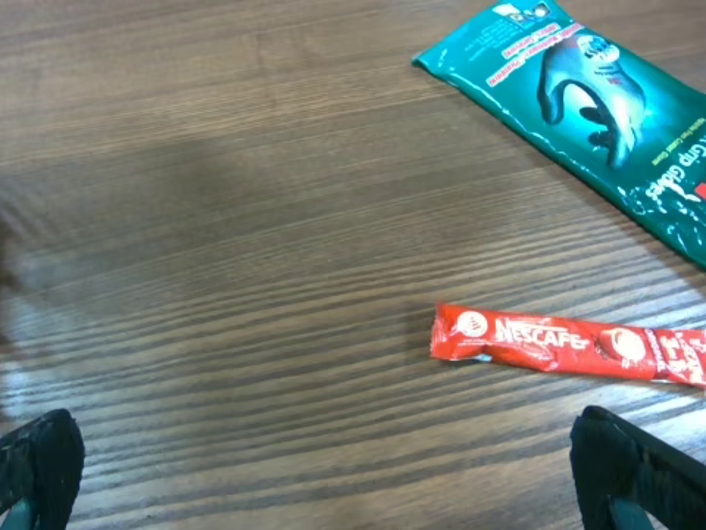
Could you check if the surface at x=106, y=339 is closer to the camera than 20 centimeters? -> no
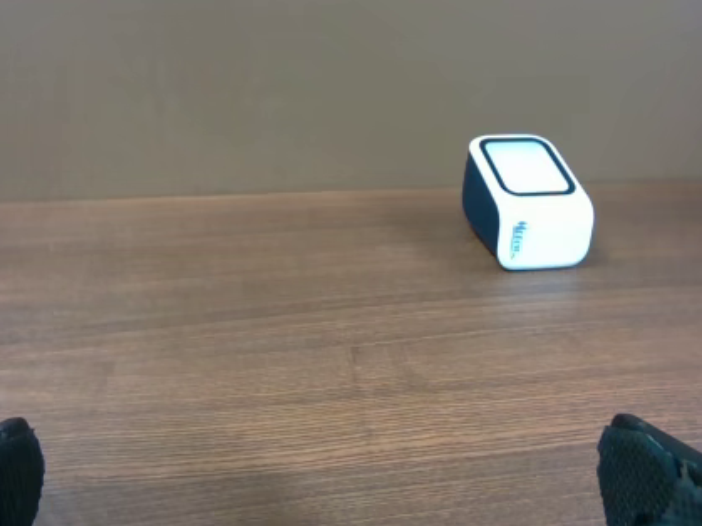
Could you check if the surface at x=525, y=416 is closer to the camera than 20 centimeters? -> no
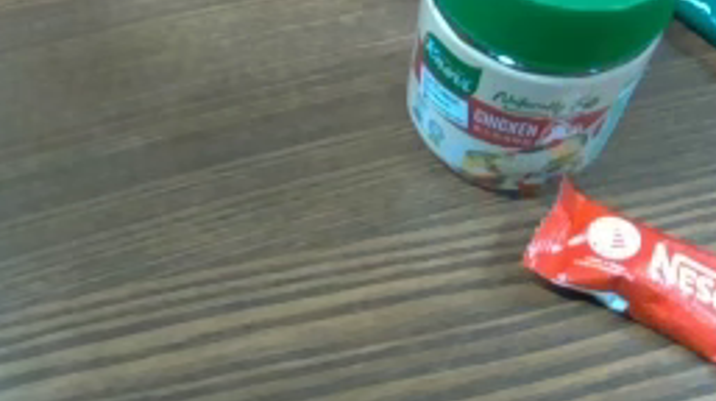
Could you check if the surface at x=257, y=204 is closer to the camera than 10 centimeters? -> no
